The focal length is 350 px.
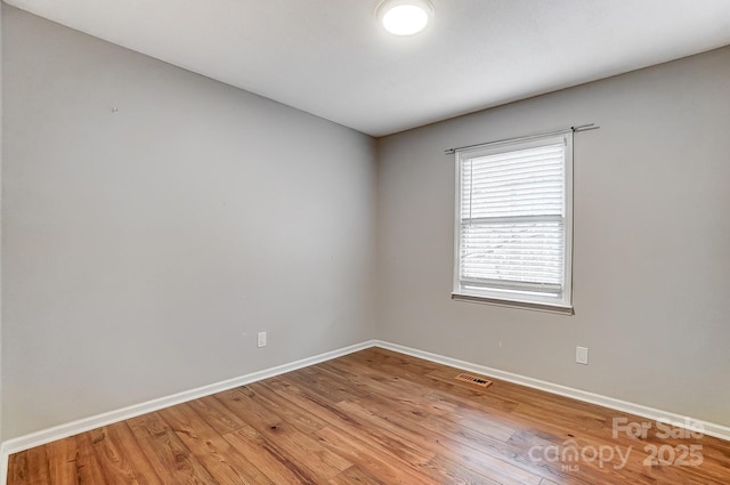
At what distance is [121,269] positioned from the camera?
2.33 m

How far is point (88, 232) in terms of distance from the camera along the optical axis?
7.24ft

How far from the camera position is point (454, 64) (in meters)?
2.47

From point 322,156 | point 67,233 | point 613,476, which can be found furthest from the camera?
point 322,156

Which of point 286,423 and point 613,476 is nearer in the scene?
point 613,476

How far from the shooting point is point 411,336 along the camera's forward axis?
151 inches

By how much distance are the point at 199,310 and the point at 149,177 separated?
1053 mm

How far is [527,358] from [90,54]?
3939mm

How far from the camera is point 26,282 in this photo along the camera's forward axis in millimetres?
2008

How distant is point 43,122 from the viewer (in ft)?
6.77

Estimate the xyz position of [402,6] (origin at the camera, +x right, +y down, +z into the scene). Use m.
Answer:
(0.20, -1.26, 1.85)

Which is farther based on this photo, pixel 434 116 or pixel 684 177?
pixel 434 116

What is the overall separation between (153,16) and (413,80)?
1.76 m

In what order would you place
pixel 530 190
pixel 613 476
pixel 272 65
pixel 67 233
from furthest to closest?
pixel 530 190, pixel 272 65, pixel 67 233, pixel 613 476

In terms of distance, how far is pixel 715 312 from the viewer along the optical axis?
2.23 metres

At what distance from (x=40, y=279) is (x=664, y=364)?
406cm

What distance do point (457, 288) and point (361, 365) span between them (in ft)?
4.08

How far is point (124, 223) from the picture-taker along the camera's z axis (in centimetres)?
235

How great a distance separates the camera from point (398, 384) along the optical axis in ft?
9.87

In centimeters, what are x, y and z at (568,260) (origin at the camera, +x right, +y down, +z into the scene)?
(164, 15, 280)

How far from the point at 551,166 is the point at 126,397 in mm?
3653

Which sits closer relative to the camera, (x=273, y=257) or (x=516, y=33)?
(x=516, y=33)

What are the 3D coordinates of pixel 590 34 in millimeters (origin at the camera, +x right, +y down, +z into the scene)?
(1362, -1256, 2096)
